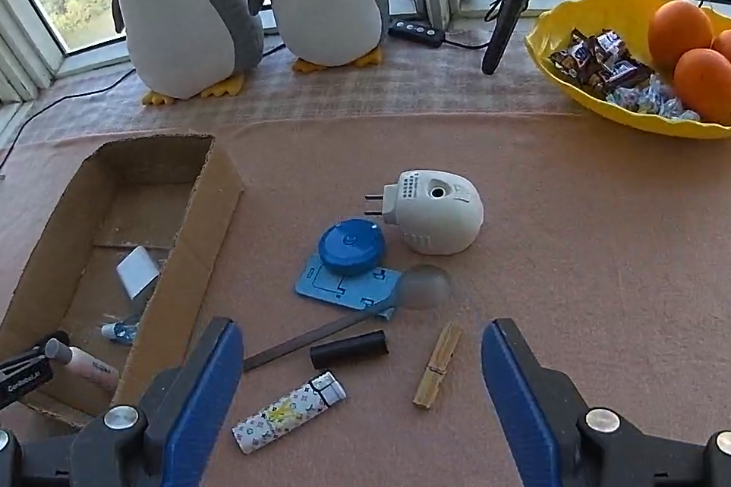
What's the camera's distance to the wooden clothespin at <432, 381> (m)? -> Roughly 0.279 metres.
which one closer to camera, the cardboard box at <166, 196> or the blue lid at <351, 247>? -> Closer: the blue lid
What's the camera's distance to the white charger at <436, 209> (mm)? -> 316 millimetres, roughly.
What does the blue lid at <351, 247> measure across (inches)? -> 1.9 inches wide.
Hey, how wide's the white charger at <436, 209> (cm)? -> 7.3 centimetres
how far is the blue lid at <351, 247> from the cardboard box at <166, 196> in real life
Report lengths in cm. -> It's about 21.4 centimetres.
